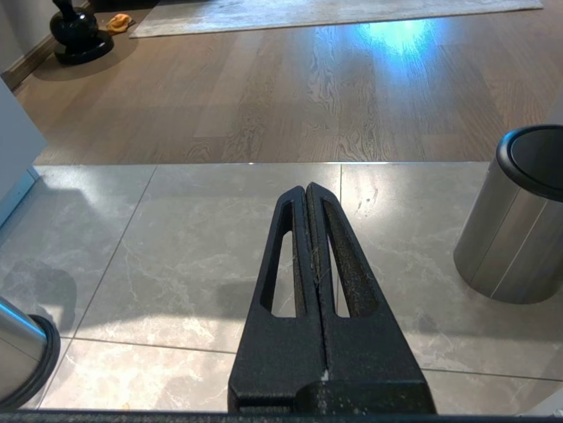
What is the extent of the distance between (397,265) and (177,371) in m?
0.535

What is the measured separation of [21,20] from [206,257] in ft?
5.443

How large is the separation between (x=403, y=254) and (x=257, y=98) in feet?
2.725

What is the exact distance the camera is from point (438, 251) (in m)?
0.890

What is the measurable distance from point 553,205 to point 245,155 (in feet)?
2.736

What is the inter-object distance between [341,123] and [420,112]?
0.267m

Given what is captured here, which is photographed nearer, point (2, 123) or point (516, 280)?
point (516, 280)

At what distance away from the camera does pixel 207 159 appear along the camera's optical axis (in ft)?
3.970

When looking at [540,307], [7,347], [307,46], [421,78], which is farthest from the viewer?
[307,46]

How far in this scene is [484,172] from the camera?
1033 millimetres

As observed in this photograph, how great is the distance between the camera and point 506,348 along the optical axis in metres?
0.731

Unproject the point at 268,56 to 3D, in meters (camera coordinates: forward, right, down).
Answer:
(1.626, -0.056, -0.670)

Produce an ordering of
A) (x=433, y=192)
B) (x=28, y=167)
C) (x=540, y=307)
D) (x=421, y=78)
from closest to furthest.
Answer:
(x=540, y=307) → (x=433, y=192) → (x=28, y=167) → (x=421, y=78)

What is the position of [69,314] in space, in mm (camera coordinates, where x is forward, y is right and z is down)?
(878, -502, 245)

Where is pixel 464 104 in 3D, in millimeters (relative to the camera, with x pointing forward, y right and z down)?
(1273, 621, -361)

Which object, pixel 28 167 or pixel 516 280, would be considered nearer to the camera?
pixel 516 280

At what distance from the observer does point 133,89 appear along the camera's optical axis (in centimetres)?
155.7

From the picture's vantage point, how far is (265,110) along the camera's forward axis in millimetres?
1364

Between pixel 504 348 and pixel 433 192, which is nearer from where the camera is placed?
pixel 504 348

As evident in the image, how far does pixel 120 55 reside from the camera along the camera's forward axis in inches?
70.32

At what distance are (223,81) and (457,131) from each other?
0.903m

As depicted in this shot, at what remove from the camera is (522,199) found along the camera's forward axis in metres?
0.626

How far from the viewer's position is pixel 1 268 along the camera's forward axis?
3.251 feet
